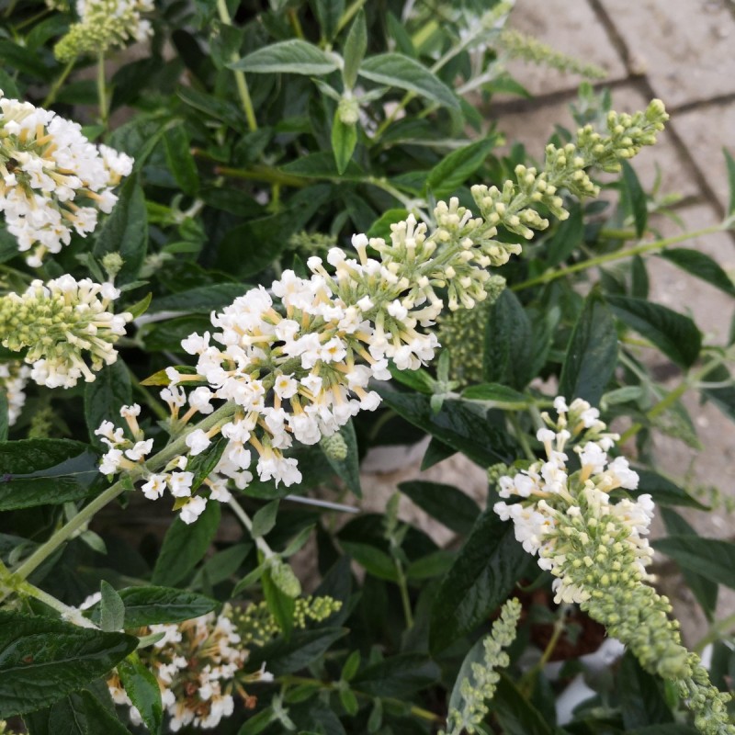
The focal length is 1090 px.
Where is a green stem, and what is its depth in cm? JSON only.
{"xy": [116, 492], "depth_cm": 29.8}
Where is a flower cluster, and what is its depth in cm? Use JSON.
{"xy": [350, 326], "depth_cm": 27.2}
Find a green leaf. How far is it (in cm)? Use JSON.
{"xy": [477, 580], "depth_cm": 34.9}
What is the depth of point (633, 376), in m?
0.469
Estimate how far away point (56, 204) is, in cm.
32.4
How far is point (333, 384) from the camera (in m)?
0.282
